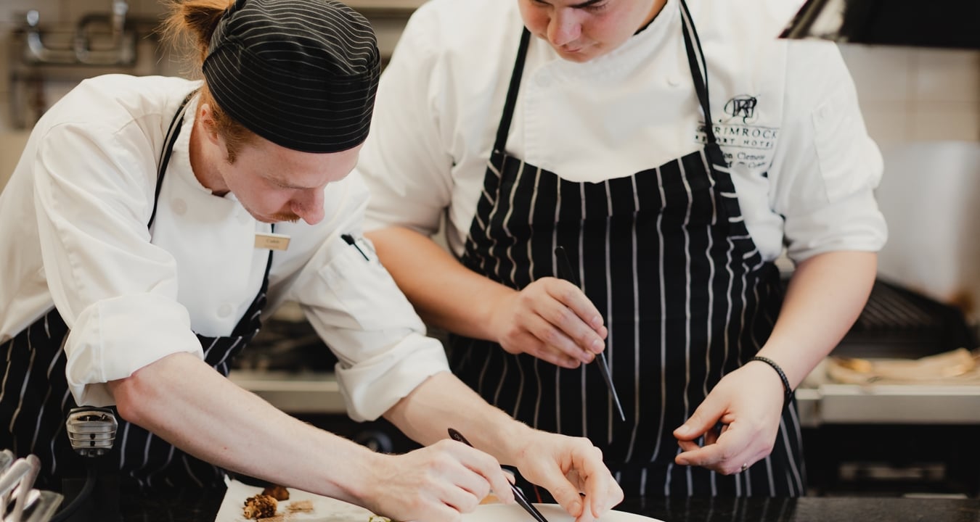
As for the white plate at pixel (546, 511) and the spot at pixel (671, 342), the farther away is the spot at pixel (671, 342).
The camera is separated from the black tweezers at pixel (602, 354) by 1.5 meters.
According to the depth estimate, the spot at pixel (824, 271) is 1.6 meters from the camera.
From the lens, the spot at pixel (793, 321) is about 1.5 meters away.
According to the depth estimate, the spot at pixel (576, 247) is 1.6 meters from the camera.
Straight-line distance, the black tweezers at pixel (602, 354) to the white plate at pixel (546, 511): 0.2 meters.
